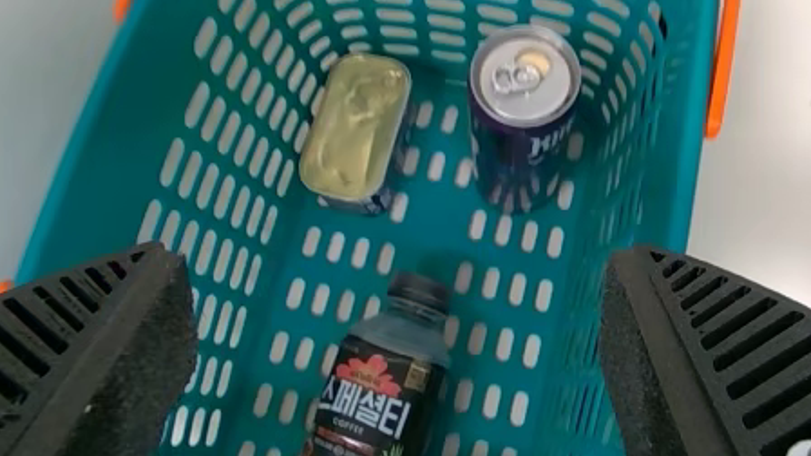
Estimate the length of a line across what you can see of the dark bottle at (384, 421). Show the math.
Physical size ≈ 6.2 cm
Endpoints: (321, 399), (425, 436)
Apparent size = √((425 − 321)² + (436 − 399)²) = 110 px
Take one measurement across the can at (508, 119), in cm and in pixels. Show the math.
Physical size ≈ 5.0 cm
Endpoints: (471, 119), (572, 119)
Apparent size = 572 − 471 = 101 px
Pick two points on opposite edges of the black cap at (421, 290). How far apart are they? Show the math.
Physical size ≈ 3.6 cm
Endpoints: (392, 281), (449, 299)
Apparent size = √((449 − 392)² + (299 − 281)²) = 60 px
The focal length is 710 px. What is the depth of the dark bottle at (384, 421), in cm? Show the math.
Depth = focal length × physical size / apparent size = 710 × 6.2 / 110 = 40.0 cm
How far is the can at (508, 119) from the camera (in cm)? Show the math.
Depth = focal length × physical size / apparent size = 710 × 5.0 / 101 = 35.1 cm
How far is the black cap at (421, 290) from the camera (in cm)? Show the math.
Depth = focal length × physical size / apparent size = 710 × 3.6 / 60 = 42.6 cm
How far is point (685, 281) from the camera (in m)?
0.108
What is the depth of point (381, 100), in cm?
46.4
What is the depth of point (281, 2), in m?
0.424
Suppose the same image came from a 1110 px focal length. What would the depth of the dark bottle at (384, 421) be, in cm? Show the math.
Depth = focal length × physical size / apparent size = 1110 × 6.2 / 110 = 62.6 cm
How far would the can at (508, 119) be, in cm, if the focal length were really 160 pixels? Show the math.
Depth = focal length × physical size / apparent size = 160 × 5.0 / 101 = 7.9 cm
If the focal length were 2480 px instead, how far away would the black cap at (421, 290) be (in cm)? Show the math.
Depth = focal length × physical size / apparent size = 2480 × 3.6 / 60 = 148.8 cm
